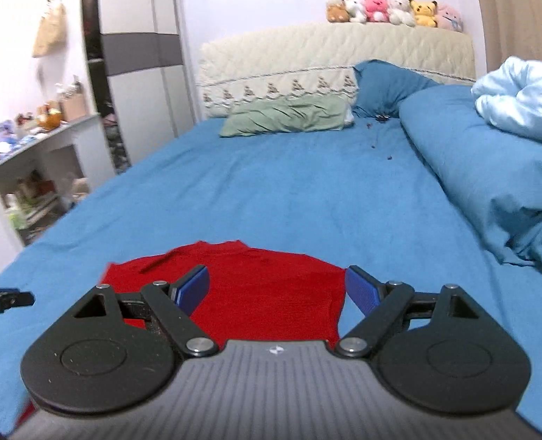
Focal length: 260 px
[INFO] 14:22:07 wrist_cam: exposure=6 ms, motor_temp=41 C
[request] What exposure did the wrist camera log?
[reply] 6 ms
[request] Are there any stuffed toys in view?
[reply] Yes, along the top.
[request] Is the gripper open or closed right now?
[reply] It's open.
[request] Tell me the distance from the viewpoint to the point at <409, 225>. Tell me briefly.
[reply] Measured from the camera, the point at <409, 225> is 472 mm away.
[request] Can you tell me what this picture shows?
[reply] A black gripper is held over a bed with blue bedding and a piece of red fabric spread on it, with plush toys on top of the headboard and cluttered shelves off to the left.
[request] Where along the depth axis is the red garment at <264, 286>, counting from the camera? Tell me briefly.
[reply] Looking through the camera, the red garment at <264, 286> is about 399 mm away.
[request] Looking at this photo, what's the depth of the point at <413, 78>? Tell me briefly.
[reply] The camera is separated from the point at <413, 78> by 1075 mm.
